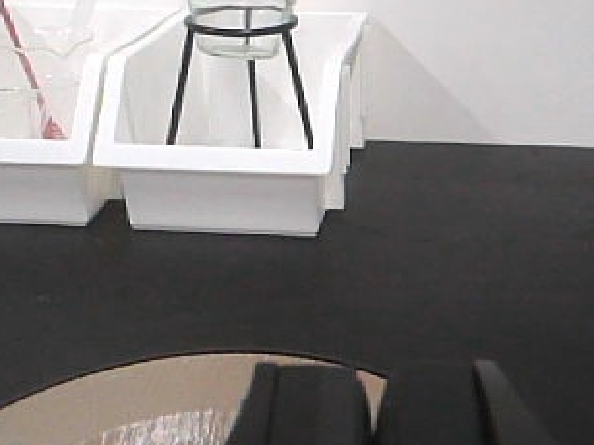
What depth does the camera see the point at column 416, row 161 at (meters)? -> Approximately 0.788 meters
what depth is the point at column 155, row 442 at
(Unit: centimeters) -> Approximately 39.1 centimeters
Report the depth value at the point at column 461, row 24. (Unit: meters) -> Approximately 0.789 meters
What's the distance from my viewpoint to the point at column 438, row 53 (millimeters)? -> Approximately 803 millimeters
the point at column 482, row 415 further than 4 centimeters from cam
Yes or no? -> Yes
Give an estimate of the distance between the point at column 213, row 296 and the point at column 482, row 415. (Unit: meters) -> Approximately 0.484 meters
